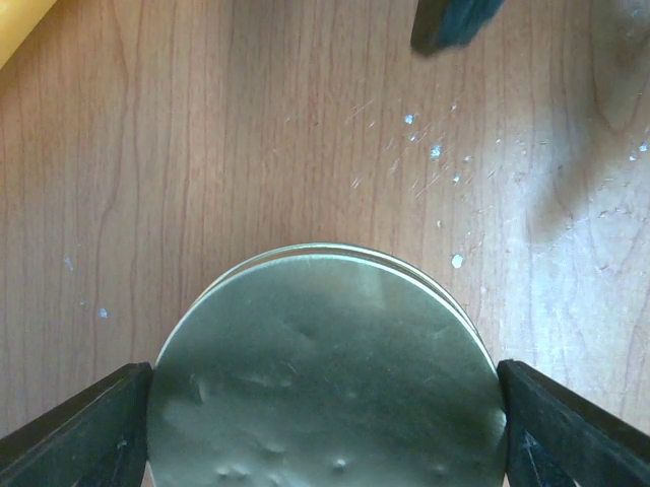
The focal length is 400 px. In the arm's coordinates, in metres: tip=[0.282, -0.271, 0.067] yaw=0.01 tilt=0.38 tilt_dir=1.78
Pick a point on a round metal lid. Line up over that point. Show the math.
Round metal lid: pixel (323, 367)
Spot straight below the gripper: (324, 388)
Gap right in the picture ≈ 0.001 m
Gap up in the picture ≈ 0.008 m
Picture right, in the arm's axes = (cos(yaw), sin(yaw)) = (cos(0.01), sin(0.01)) = (1.000, 0.010)
Picture up, in the arm's axes = (-sin(yaw), cos(yaw)) = (-0.010, 1.000)
Move = gap right * picture right + gap up * picture up = 0.001 * (1.000, 0.010) + 0.008 * (-0.010, 1.000) = (0.001, 0.008) m
New position = tip + move = (0.282, -0.271) + (0.001, 0.008) = (0.283, -0.263) m
Length of the move = sqrt(0.001^2 + 0.008^2) = 0.008 m
Lined up before the move (within 0.02 m)? 0.008 < 0.02, so yes
